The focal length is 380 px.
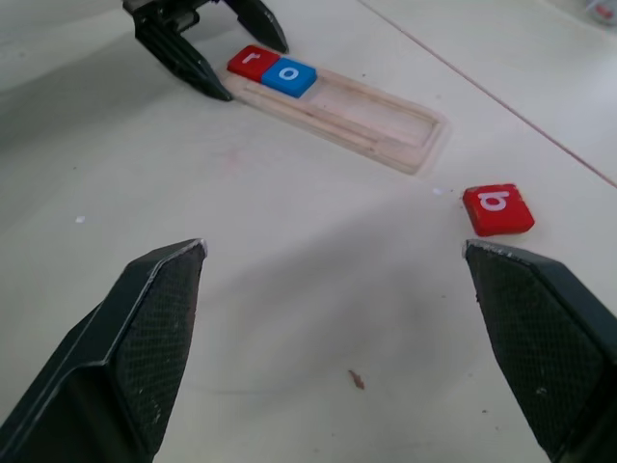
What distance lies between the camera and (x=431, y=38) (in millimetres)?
319

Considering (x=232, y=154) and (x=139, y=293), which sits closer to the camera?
(x=139, y=293)

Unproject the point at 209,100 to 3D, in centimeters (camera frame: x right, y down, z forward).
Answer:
(-6.9, -9.5, 27.7)

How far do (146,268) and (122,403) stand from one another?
2.5cm

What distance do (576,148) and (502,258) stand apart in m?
0.221

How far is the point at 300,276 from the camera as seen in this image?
7.85 inches

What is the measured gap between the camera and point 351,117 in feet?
0.882

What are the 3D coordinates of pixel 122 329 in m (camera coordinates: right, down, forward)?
(-0.029, 0.016, 0.061)

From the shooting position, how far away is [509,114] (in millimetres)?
266

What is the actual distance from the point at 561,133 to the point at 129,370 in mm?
294

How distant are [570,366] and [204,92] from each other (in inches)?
10.68

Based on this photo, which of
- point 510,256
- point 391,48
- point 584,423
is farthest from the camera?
point 391,48

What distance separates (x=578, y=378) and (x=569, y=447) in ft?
0.045

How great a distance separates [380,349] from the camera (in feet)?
0.575

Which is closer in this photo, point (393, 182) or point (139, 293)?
point (139, 293)

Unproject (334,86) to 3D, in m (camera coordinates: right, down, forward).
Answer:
(0.023, -0.108, 0.285)

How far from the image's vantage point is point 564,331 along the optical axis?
6.4 cm

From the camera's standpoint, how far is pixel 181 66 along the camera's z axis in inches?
10.43

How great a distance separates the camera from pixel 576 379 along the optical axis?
0.202ft

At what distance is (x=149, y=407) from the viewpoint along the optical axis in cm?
6.7

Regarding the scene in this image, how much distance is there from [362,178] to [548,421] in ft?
0.599

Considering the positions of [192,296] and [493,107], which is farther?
[493,107]

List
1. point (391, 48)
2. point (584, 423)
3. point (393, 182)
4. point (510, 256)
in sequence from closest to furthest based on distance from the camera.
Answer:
point (584, 423) → point (510, 256) → point (393, 182) → point (391, 48)
